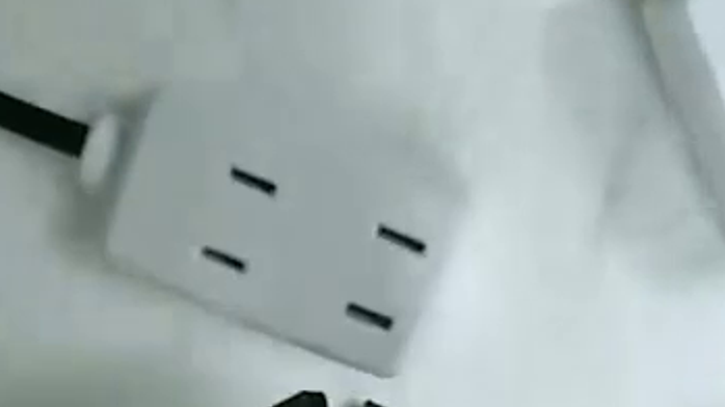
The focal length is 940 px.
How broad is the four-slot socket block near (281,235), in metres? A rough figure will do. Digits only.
0.04
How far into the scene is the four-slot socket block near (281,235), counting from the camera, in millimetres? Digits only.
159
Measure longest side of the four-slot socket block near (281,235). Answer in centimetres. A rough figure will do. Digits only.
6
